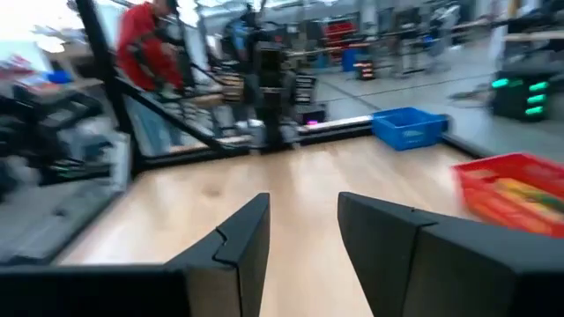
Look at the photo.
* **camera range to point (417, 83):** 15.6 ft
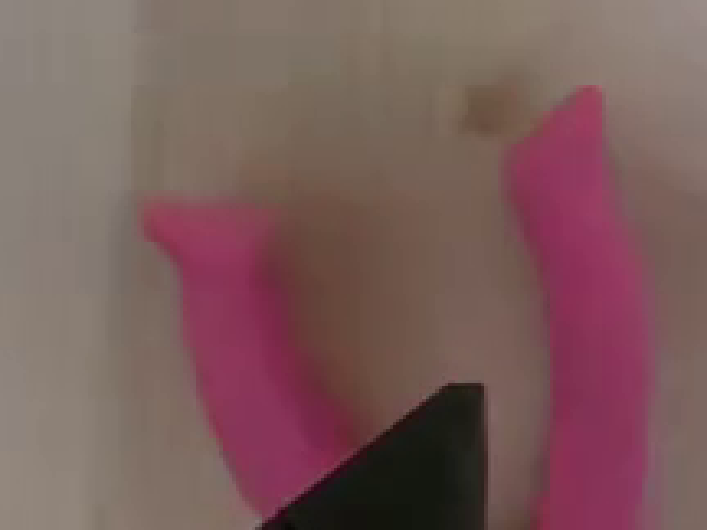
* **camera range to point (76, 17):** 0.5 ft
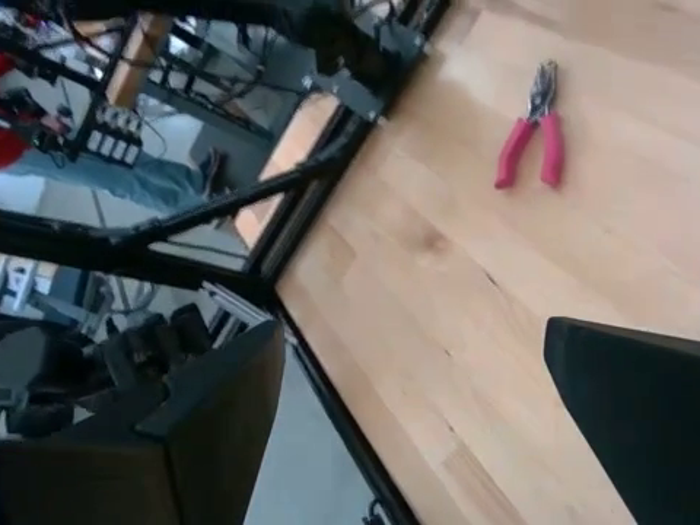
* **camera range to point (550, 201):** 1.4 ft
